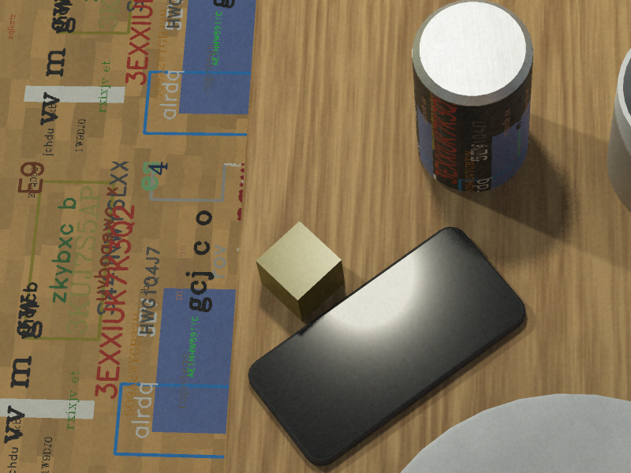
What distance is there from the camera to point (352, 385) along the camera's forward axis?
3.779ft

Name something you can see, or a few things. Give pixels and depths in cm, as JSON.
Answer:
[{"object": "can", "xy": [472, 94], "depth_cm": 109.2}, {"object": "phone", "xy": [386, 345], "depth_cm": 116.0}]

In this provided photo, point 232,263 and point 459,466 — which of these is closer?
point 459,466

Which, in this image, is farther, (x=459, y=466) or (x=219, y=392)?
(x=219, y=392)

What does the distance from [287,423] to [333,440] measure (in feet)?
0.09

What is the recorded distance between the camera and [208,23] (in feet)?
6.53

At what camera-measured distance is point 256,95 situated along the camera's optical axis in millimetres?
1238

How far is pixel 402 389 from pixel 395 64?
0.698ft

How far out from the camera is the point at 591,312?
1168 mm

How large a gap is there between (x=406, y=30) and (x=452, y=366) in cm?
22.5

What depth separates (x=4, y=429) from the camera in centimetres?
183.8

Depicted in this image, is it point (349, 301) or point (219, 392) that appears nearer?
point (349, 301)

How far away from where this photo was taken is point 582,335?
116.2 cm

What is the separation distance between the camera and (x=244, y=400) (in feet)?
3.81

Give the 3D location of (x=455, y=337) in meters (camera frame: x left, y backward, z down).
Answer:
(-0.080, -1.159, 0.058)

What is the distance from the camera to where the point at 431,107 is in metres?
1.12

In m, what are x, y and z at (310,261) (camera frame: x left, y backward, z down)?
(0.003, -1.155, 0.014)

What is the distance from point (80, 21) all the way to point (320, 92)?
809 millimetres
